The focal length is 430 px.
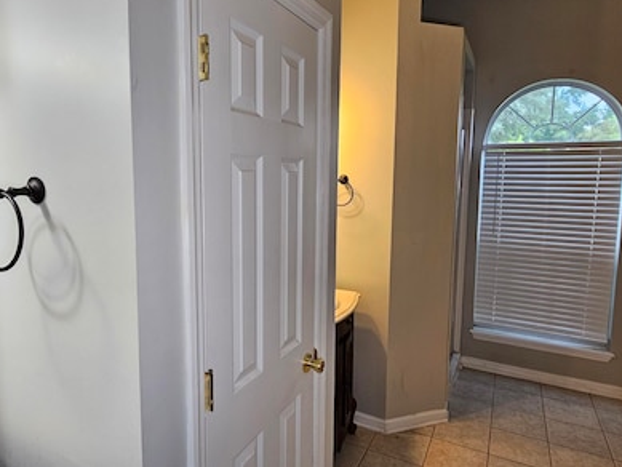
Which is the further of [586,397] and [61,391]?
[586,397]

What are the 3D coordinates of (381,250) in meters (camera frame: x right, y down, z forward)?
(0.40, 0.09, 2.62)

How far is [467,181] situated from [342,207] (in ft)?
4.18

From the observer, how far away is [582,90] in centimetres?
319

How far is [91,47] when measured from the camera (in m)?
0.75

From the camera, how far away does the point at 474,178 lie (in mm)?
3476

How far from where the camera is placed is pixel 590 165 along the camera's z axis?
126 inches

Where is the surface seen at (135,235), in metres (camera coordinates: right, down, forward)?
(-0.33, 0.00, 0.76)

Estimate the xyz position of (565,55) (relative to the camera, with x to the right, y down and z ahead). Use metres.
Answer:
(1.75, -1.26, 3.14)

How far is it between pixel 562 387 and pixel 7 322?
12.1ft

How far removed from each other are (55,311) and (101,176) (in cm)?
35

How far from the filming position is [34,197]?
857 mm

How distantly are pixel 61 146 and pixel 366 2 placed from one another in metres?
2.14

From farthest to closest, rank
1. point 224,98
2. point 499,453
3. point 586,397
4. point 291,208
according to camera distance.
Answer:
point 586,397
point 499,453
point 291,208
point 224,98

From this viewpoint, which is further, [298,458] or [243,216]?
[298,458]

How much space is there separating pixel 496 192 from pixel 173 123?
3.10 meters

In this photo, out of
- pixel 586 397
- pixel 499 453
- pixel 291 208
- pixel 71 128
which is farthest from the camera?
pixel 586 397

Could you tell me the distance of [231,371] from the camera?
1072mm

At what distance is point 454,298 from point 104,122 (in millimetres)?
3213

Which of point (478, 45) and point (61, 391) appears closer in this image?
point (61, 391)

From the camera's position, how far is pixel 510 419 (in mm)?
2980

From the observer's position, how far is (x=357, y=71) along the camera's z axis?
8.25 feet

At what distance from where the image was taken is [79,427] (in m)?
0.91
